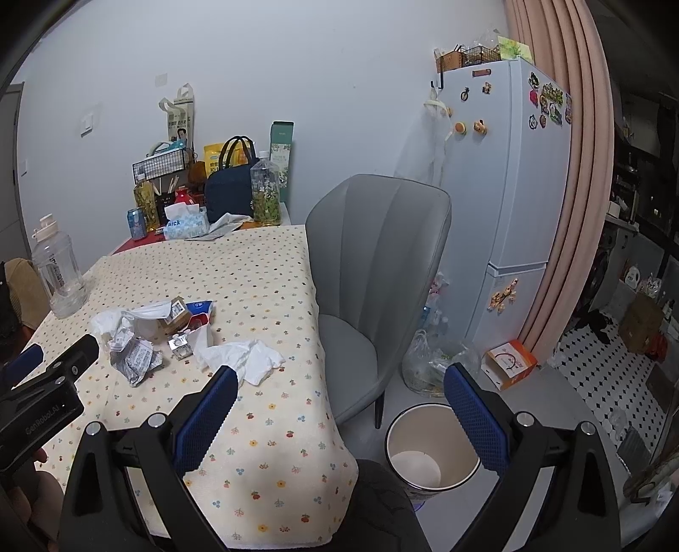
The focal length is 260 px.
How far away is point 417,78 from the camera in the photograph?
0.909m

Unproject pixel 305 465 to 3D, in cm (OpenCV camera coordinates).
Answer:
(-3.1, 15.8, 19.7)

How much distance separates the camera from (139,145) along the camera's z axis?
78.0cm

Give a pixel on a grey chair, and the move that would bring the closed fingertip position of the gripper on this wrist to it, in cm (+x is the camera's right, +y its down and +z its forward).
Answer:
(378,272), offset (10.7, -8.9, 59.0)

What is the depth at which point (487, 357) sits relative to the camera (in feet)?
3.807

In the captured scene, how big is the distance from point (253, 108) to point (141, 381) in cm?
110.7

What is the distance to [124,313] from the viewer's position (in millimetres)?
255

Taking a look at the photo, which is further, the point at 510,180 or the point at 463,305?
the point at 463,305

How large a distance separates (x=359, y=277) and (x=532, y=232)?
0.789 metres

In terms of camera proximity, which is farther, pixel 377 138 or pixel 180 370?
pixel 377 138

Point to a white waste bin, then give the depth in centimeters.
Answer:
(433, 450), 65.5 centimeters

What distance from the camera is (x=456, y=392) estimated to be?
93 mm

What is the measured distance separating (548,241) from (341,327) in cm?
104.9

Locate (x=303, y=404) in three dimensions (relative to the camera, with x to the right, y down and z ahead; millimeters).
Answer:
(-38, 120, 257)

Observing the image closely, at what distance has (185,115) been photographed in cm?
74.3

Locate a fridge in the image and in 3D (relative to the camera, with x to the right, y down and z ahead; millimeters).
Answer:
(509, 191), at (619, -361, 749)

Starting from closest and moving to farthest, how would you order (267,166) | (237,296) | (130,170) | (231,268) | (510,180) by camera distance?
(237,296) → (231,268) → (267,166) → (510,180) → (130,170)

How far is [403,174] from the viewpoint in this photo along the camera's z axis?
115.5 centimetres

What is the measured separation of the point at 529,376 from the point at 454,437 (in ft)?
2.971

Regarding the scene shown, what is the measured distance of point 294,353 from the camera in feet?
1.049
